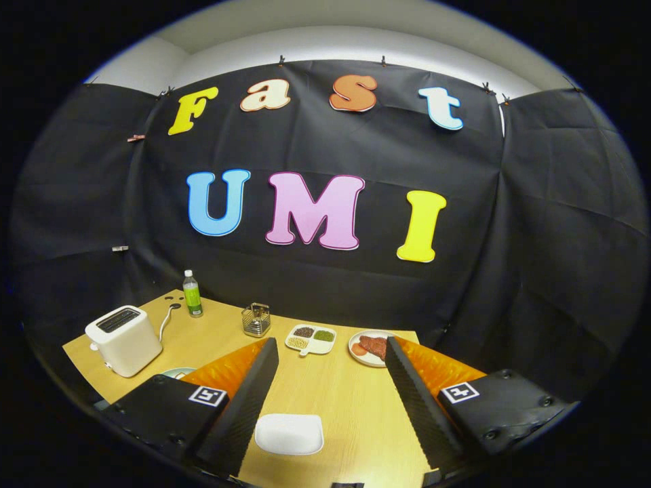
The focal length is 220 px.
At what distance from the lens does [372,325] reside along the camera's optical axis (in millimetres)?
884

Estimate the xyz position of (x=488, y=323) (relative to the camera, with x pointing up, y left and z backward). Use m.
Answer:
(-0.400, -0.726, -0.733)

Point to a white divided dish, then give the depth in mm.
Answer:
(310, 337), 674 mm

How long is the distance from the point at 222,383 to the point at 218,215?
90.7 cm

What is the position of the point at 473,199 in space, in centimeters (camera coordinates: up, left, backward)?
(22.0, -61.1, -76.0)

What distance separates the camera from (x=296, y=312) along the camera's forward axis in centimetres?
90.1

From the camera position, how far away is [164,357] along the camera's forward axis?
0.441 meters

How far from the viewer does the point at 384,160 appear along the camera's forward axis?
76.1 centimetres

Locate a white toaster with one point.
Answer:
[124,339]

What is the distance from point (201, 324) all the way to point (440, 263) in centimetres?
97.9

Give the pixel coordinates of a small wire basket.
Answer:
[256, 320]

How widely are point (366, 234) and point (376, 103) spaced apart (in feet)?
2.057

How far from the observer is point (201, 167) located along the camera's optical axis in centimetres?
82.8

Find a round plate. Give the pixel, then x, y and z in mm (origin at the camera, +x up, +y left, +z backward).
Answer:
(363, 347), at (-374, -119, -625)

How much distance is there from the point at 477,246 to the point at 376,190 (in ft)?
1.701

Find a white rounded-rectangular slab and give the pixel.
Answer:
[289, 434]

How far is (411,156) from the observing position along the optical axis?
74.8 cm

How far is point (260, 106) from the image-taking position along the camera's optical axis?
750mm

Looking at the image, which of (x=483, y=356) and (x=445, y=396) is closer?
(x=445, y=396)

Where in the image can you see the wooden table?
(341, 400)

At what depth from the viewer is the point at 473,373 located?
0.244 ft

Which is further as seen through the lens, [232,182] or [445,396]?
[232,182]

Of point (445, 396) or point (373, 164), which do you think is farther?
point (373, 164)
